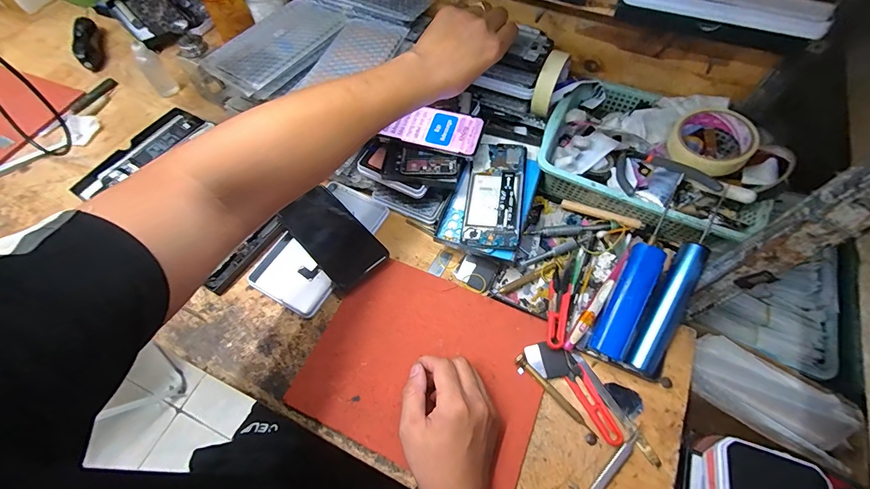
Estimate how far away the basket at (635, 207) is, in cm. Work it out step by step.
Edges: (546, 122), (773, 206)
True size across the line of sight ≈ 31.9 cm
Size in the image = √((773 - 546)² + (206 - 122)²) = 242 px
Focal length ≈ 380 px
Depth = focal length × true size / size in the image = 380 × 31.9 / 242 = 50.1 cm
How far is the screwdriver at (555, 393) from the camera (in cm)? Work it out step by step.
Edges: (516, 356), (596, 441)
True size across the line of sight ≈ 12.6 cm
Size in the image = √((596 - 516)² + (441 - 356)²) = 117 px
Depth = focal length × true size / size in the image = 380 × 12.6 / 117 = 40.9 cm
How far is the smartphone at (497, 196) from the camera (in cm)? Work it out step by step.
Edges: (498, 144), (489, 248)
True size across the line of sight ≈ 13.6 cm
Size in the image = √((498 - 489)² + (248 - 144)²) = 104 px
Depth = focal length × true size / size in the image = 380 × 13.6 / 104 = 49.7 cm
